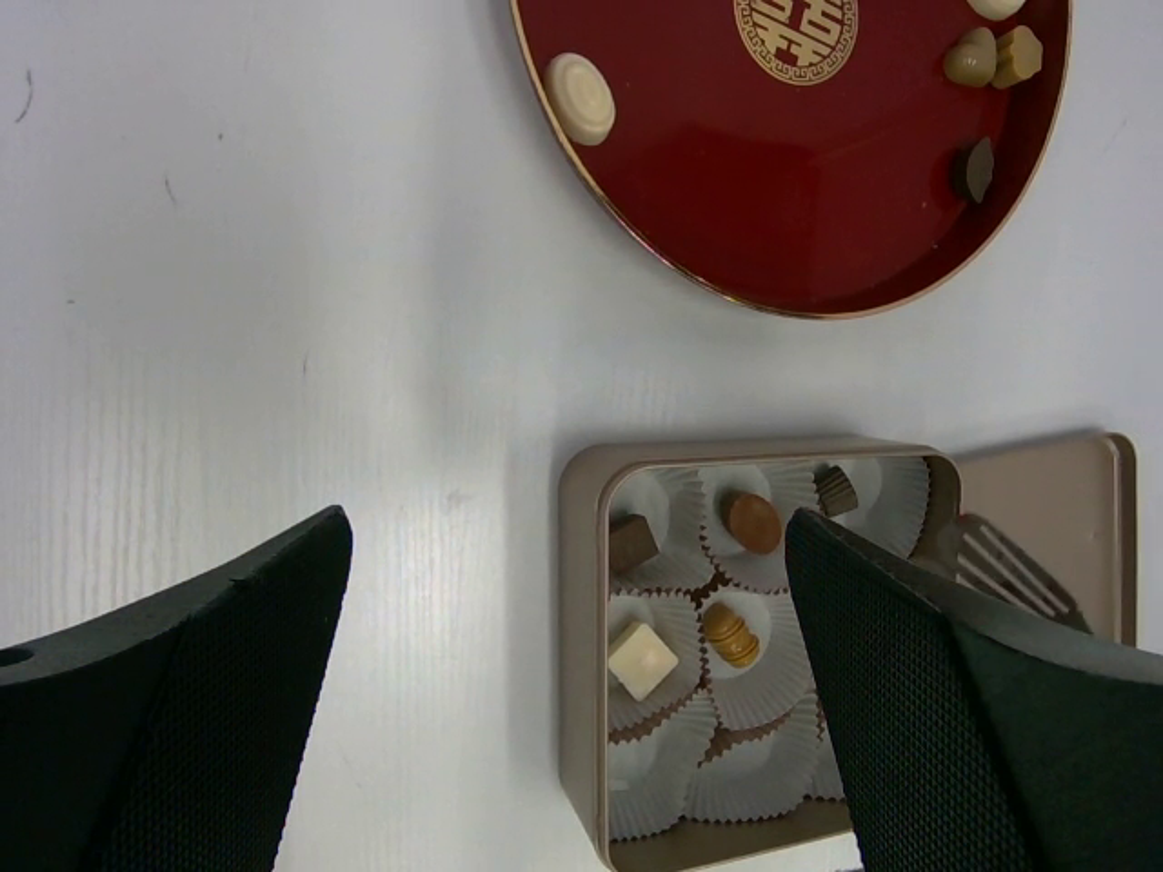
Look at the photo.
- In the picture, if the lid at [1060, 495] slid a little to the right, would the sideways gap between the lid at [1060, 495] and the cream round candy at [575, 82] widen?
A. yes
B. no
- A.
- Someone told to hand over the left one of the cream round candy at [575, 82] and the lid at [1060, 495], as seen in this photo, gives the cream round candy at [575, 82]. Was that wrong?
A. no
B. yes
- A.
